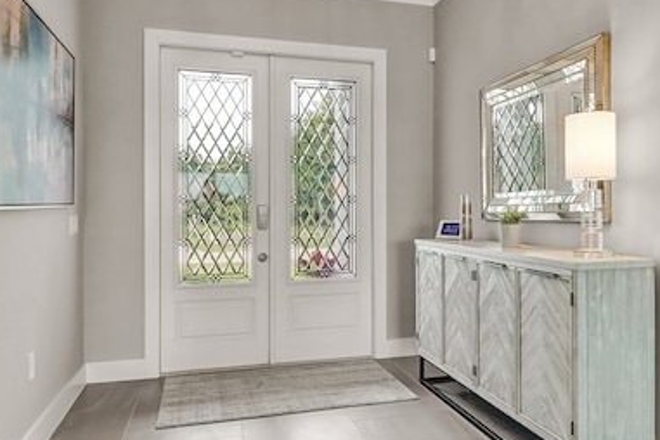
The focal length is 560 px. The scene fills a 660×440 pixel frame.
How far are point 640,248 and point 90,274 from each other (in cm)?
325

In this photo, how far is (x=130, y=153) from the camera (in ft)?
12.7

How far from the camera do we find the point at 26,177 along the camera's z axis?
250 cm

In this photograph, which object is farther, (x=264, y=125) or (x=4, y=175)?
(x=264, y=125)

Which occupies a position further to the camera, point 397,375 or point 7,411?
point 397,375

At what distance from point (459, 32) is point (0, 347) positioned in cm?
331

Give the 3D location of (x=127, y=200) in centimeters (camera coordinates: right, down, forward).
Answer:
(-134, -13, 386)

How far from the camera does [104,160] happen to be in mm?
3824

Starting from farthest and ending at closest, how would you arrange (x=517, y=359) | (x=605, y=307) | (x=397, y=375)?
(x=397, y=375) > (x=517, y=359) > (x=605, y=307)

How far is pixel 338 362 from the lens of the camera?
13.7ft

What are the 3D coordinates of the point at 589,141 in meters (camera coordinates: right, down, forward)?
(1.06, -0.32, 2.23)

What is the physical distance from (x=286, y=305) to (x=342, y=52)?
6.29 feet

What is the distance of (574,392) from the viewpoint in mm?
2091

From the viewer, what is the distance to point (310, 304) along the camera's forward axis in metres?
4.22

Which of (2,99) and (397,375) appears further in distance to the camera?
(397,375)

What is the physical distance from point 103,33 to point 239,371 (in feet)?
8.07

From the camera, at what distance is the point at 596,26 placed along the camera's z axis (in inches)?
99.3

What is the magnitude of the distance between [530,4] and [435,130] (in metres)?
1.42

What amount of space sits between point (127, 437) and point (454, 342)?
178 cm

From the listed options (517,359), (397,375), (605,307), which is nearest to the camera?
(605,307)

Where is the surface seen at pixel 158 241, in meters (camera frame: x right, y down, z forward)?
(-1.15, 0.15, 3.91)

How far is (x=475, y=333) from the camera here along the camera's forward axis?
287 centimetres

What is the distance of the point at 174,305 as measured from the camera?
3.98m
